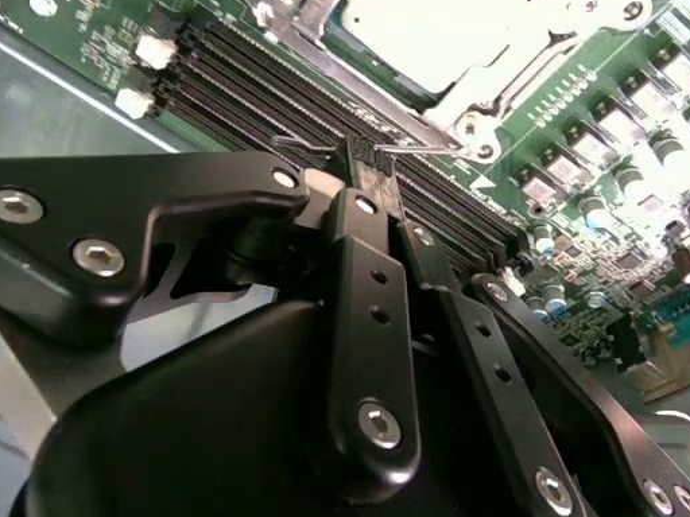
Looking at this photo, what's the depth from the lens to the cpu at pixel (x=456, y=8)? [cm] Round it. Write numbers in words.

fifteen centimetres

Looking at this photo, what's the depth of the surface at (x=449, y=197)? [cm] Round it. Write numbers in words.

twenty centimetres

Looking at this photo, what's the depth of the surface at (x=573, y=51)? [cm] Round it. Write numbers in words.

sixteen centimetres

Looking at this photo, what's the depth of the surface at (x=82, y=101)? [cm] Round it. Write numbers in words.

eighteen centimetres

